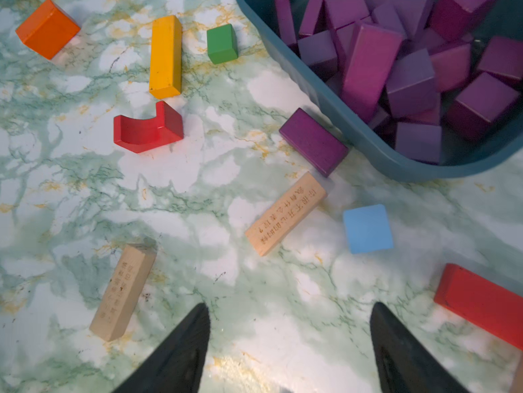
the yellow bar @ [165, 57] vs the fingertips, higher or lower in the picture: Higher
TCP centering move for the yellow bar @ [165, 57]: Left: 0.133m, up: 0.097m
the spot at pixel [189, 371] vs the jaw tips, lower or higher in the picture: Lower
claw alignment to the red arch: Left: 0.142m, up: 0.037m
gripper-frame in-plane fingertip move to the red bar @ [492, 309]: Right: 0.140m, down: 0.049m
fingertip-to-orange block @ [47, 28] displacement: Left: 0.299m, up: 0.128m, forward: 0.268m
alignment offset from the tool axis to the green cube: Left: 0.068m, up: 0.109m
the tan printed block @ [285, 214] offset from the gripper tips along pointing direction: 0.099m
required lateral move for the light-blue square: Right
